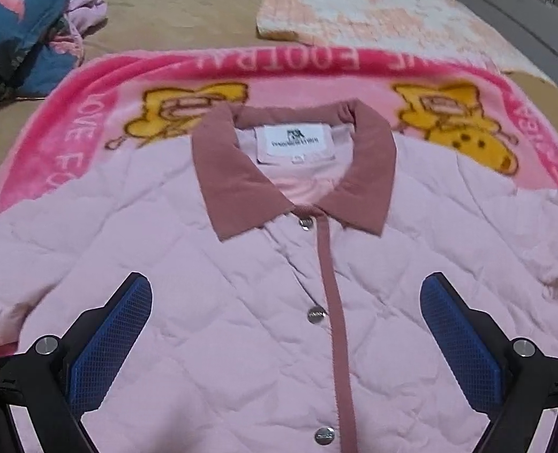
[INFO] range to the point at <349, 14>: 0.700 metres.
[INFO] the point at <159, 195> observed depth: 0.324 metres.
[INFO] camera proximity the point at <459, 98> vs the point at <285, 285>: The point at <285, 285>.
